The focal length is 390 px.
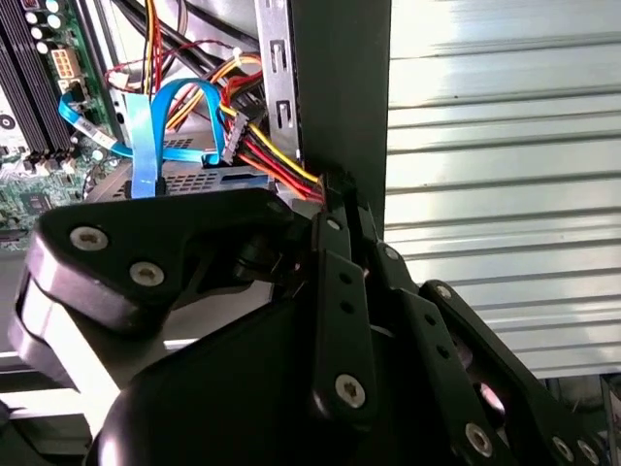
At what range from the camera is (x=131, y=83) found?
0.284 metres

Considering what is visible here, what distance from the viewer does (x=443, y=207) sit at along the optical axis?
37.8 cm

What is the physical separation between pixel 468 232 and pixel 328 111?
29.2cm

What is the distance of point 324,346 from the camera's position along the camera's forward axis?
72 millimetres

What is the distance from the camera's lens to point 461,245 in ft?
1.319

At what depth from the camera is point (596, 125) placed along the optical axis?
34.0cm

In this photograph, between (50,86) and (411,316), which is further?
(50,86)

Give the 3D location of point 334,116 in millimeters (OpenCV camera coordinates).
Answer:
(10, -46, 154)

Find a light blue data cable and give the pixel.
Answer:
[145, 136]

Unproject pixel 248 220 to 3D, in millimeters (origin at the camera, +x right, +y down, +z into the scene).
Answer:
(-16, -3, 104)

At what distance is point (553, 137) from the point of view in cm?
34.4

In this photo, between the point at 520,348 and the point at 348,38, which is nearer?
the point at 348,38

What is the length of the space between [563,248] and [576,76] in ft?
0.592

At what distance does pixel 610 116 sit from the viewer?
33.5 cm

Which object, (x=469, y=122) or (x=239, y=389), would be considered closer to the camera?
(x=239, y=389)

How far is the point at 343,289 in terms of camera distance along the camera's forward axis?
9.1 cm

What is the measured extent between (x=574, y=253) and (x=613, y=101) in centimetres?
16.2

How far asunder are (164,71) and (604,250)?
464mm
